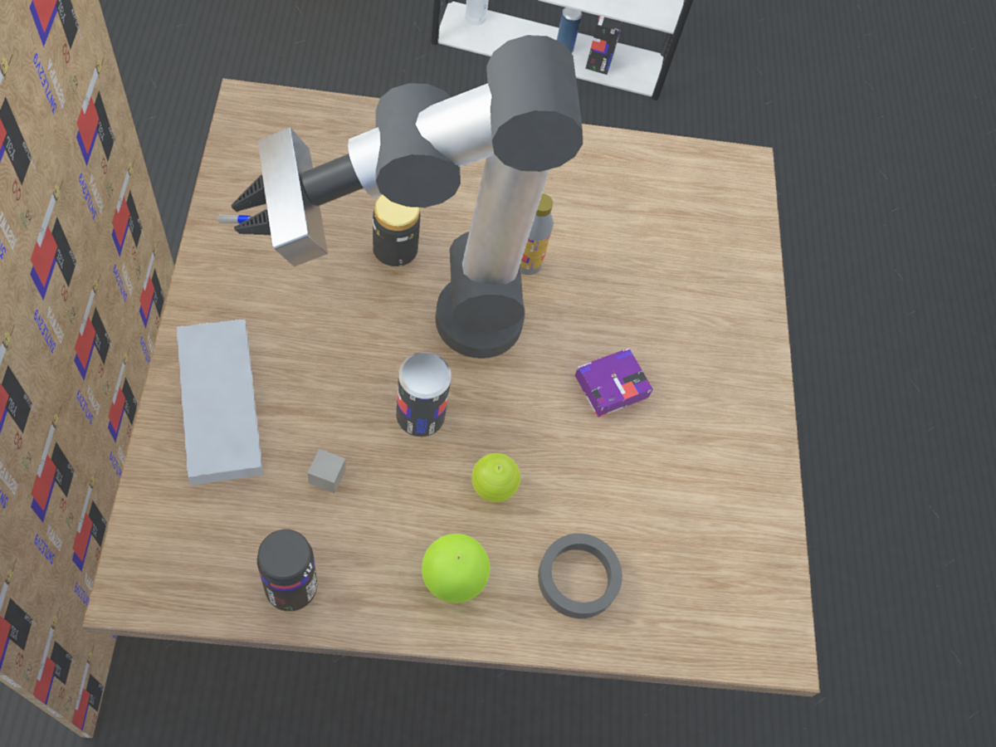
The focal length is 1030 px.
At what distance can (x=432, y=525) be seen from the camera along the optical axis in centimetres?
132.7

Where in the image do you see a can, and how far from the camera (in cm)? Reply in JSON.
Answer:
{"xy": [422, 393], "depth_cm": 127.8}

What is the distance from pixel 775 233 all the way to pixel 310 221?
30.70 inches

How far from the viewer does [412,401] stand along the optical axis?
4.240 ft

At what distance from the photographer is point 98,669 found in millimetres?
1906

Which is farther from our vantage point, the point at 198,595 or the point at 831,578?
the point at 831,578

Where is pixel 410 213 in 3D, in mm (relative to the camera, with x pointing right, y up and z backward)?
(-121, 221, -1429)

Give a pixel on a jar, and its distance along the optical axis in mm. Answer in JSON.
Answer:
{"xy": [395, 232], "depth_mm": 1432}

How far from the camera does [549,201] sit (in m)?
1.413

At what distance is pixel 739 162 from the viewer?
1.679m

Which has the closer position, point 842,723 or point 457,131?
point 457,131

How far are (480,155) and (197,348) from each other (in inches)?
19.57

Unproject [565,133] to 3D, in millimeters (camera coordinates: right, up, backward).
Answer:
(69, 246, -1059)

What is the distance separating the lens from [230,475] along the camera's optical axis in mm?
1312

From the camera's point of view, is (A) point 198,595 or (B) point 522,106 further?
(A) point 198,595

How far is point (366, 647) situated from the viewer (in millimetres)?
1244

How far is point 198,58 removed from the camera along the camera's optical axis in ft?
8.945

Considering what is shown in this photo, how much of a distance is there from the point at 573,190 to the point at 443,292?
0.304 metres

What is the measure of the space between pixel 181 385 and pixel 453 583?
44.7 centimetres
